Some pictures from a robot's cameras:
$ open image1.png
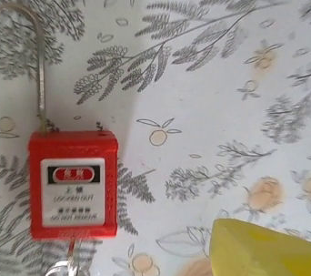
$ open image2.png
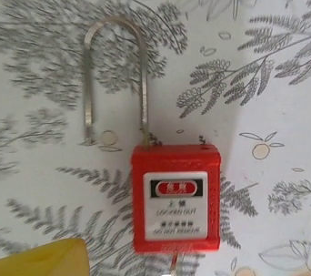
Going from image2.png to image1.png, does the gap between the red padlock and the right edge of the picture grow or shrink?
Grow
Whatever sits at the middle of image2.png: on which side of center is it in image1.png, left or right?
Left
